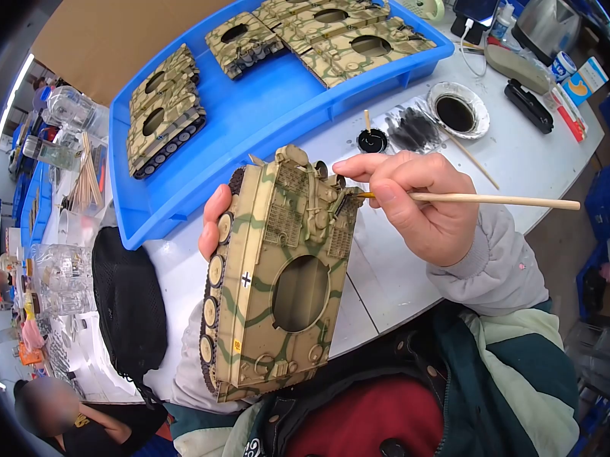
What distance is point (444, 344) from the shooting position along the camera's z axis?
0.204m

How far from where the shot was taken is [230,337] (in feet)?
0.415

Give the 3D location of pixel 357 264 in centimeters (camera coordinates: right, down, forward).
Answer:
(6.3, 4.4, 27.3)

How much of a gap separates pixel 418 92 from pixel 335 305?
1.028 feet

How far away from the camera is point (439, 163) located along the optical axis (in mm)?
106

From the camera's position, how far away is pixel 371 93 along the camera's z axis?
0.909ft

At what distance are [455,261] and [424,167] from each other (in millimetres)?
94

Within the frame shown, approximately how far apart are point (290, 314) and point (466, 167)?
28.1cm

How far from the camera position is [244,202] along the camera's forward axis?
0.451ft

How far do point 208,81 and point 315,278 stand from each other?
394 mm

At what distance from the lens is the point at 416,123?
26.3cm

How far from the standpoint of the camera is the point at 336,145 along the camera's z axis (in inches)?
11.41

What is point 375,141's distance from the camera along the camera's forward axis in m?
0.253

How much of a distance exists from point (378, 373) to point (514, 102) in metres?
0.449

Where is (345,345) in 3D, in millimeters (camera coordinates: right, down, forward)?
(49, 147, 265)

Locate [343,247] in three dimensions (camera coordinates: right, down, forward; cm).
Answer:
(3.0, 1.5, 18.2)

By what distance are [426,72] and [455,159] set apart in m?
0.144

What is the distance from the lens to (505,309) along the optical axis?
0.595ft
